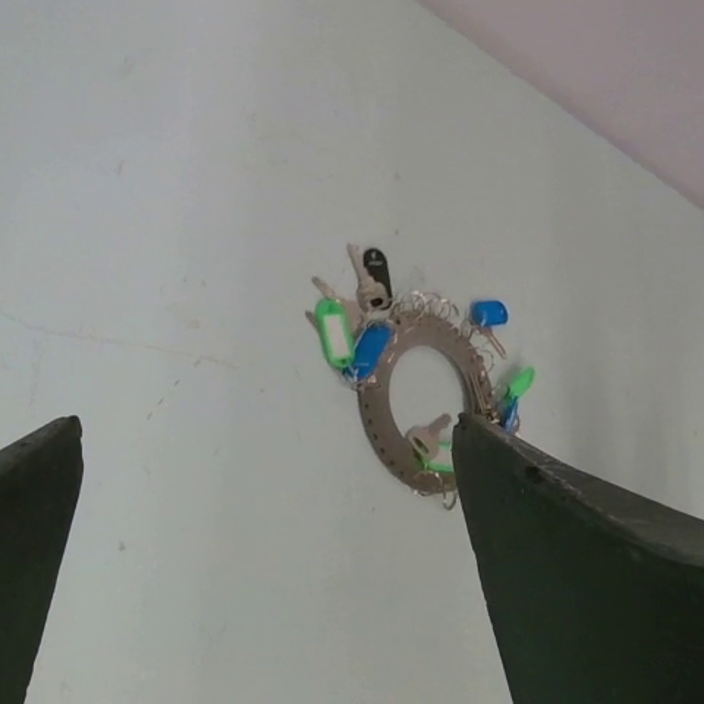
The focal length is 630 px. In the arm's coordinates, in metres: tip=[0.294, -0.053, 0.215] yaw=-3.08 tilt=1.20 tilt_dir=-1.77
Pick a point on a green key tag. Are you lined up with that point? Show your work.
Green key tag: at (330, 314)
Spot straight below the gripper: (44, 477)
Gap right in the image ≈ 0.185 m
Gap up in the image ≈ 0.118 m
Image right, in the arm's axes = (cos(yaw), sin(yaw)) = (cos(-3.08), sin(-3.08)) = (-0.998, -0.062)
Image up, in the arm's axes = (-sin(yaw), cos(yaw)) = (0.062, -0.998)
Move = gap right · image right + gap up · image up = 0.185 · (-0.998, -0.062) + 0.118 · (0.062, -0.998) = (-0.177, -0.129) m
New position = tip + move = (0.294, -0.053) + (-0.177, -0.129) = (0.117, -0.182) m
Distance to move = √((-0.177)² + (-0.129)²) = 0.219 m
Lined up (within 0.02 m)? 0.219 ≥ 0.02, so no
